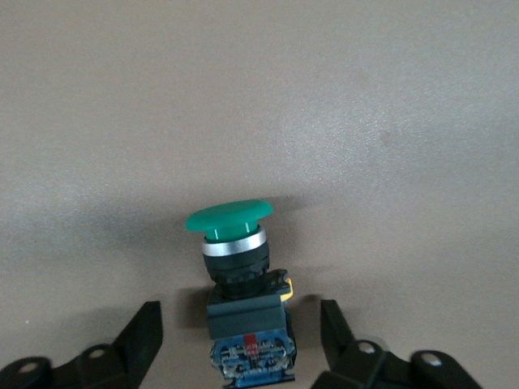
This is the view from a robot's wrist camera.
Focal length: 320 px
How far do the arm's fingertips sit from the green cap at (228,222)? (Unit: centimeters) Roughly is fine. 6 centimeters
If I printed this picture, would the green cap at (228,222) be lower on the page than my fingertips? no
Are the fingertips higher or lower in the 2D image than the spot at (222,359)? higher
